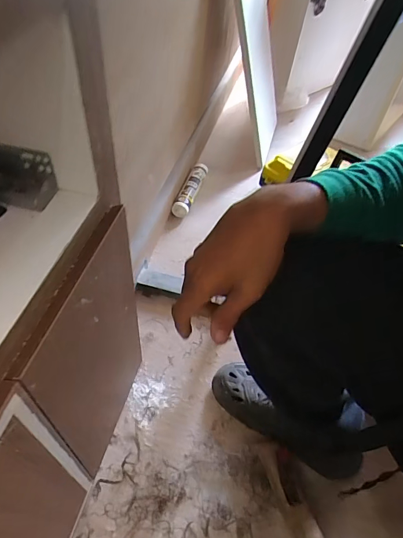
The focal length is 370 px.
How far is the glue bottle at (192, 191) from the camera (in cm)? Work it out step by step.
Opposite edges: (203, 163), (176, 217)
True span ≈ 18.5 cm
Apparent span = √((203 − 176)² + (217 − 163)²) = 60 px
Distance from the camera = focal length × true span / apparent span = 370 × 18.5 / 60 = 114.1 cm
